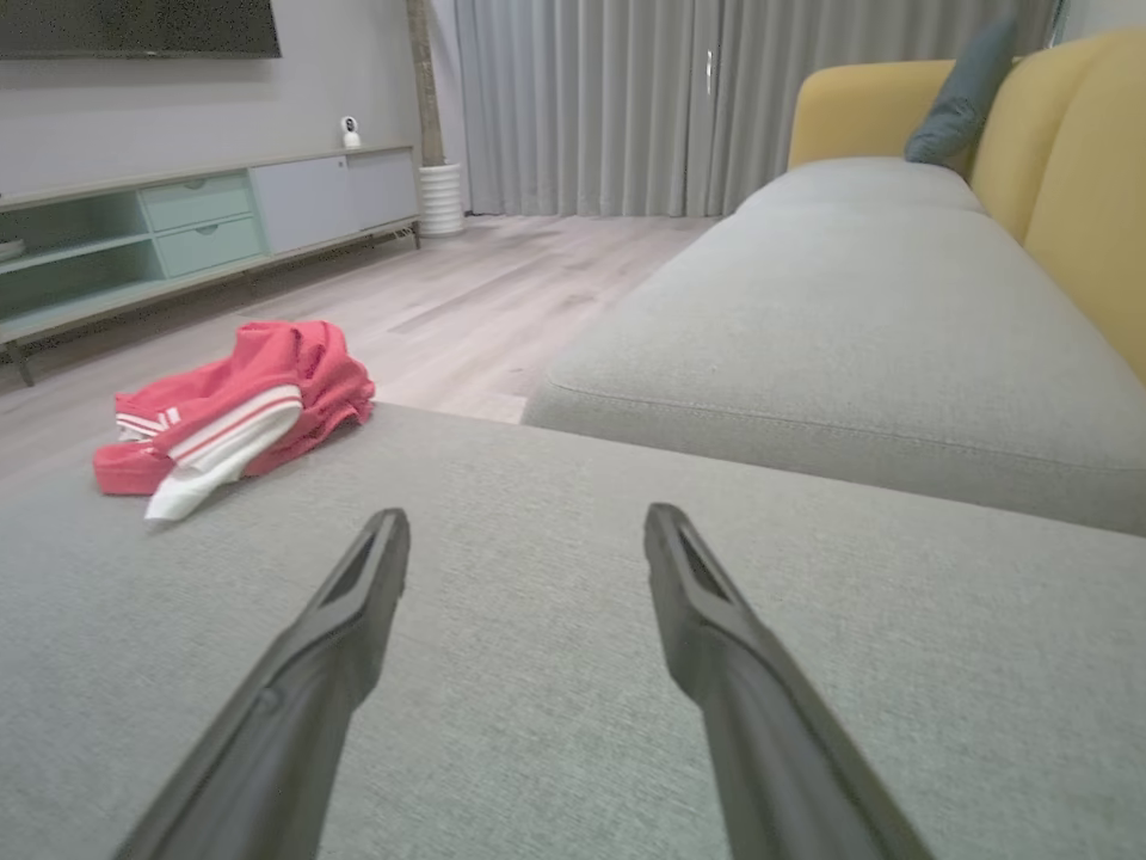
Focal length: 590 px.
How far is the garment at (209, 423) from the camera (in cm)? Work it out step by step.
True size ~ 18.6 cm
Edges: (99, 482), (346, 350)
Size in pixels = sqrt((346 - 99)**2 + (482 - 350)**2) = 280 px
Depth = focal length * true size / size in pixels = 590 * 18.6 / 280 = 39.2 cm
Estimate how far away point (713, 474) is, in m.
0.357
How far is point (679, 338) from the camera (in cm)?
59.8
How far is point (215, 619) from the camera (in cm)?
26.5
